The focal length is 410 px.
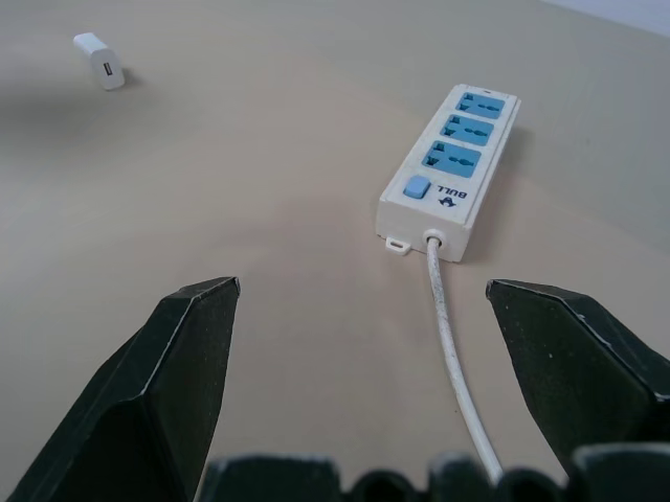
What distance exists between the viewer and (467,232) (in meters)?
0.24

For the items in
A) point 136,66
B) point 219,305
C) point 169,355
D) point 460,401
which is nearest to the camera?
point 169,355

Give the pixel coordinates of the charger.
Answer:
(101, 60)

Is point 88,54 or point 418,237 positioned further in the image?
point 88,54

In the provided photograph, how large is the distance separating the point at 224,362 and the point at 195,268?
0.19 m

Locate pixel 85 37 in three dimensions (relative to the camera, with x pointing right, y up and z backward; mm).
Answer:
(-240, 211, -402)

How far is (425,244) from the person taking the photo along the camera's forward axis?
0.859ft

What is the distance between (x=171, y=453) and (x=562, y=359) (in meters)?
0.07

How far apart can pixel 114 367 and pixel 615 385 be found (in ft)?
0.25

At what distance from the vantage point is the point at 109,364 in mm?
62

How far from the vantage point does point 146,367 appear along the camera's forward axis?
0.06 m

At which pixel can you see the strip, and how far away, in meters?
(451, 174), 0.265 meters

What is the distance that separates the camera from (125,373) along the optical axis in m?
0.06

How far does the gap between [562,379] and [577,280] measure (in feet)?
0.73

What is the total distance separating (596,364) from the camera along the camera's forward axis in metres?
0.07

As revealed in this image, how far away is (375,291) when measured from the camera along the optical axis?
10.41 inches

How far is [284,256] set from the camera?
28.2 centimetres

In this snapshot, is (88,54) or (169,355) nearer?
(169,355)

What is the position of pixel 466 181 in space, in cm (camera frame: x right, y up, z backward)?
(8.6, 4.4, -26.0)
